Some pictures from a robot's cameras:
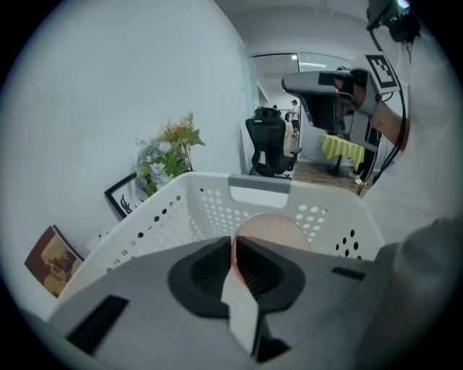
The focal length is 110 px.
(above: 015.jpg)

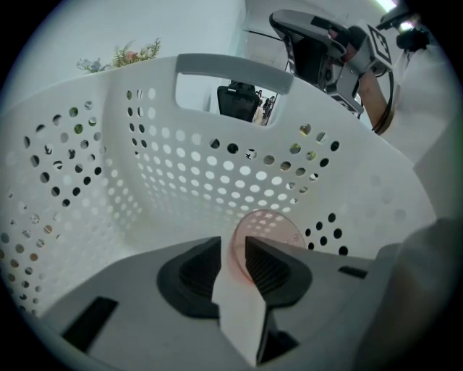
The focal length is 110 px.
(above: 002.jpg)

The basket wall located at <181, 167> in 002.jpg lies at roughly 0.11 meters from the camera.
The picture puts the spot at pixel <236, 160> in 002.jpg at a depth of 0.09 meters.
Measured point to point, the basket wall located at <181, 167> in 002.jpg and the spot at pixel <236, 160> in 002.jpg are 0.06 meters apart.
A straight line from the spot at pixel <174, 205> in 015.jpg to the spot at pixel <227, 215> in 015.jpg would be 0.09 meters long.
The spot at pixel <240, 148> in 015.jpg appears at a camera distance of 1.04 meters.
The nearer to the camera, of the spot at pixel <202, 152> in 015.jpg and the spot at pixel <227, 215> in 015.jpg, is the spot at pixel <227, 215> in 015.jpg.
